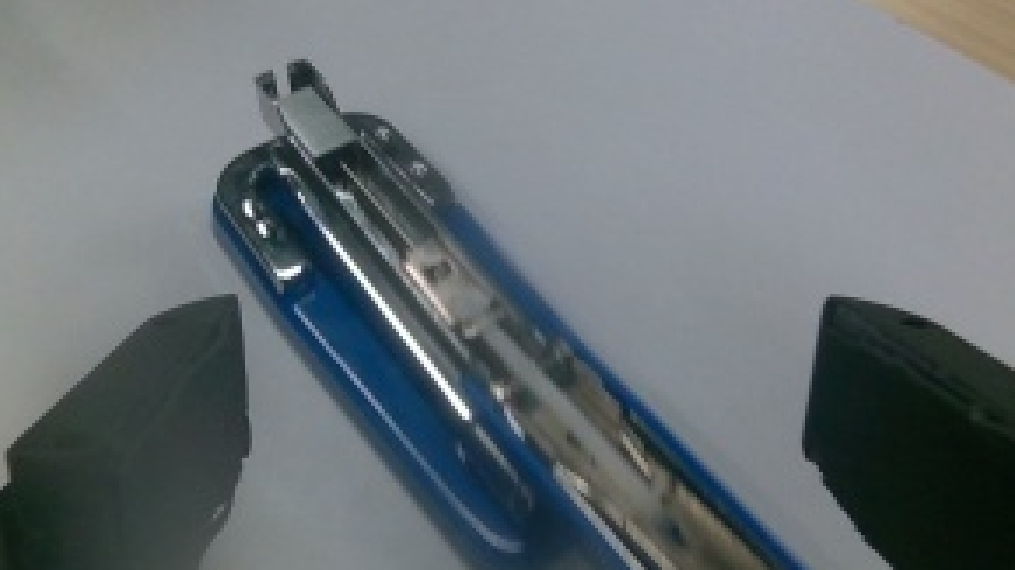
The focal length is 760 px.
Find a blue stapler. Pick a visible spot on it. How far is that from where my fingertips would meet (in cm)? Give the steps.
Where the fingertips would meet: at (517, 333), depth ≈ 11.2 cm
Blue stapler: at (544, 463), depth ≈ 13.7 cm
Forward = object depth − fingertip depth = 13.7 − 11.2 = 2.5 cm
Right of the fingertips ≈ 0.7 cm
Down from the fingertips ≈ 2.5 cm
Distance = √(forward² + right² + down²) = √(2.5² + 0.7² + 2.5²) = 3.6 cm
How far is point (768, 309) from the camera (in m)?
0.197
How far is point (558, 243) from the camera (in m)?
0.211
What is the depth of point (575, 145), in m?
0.236
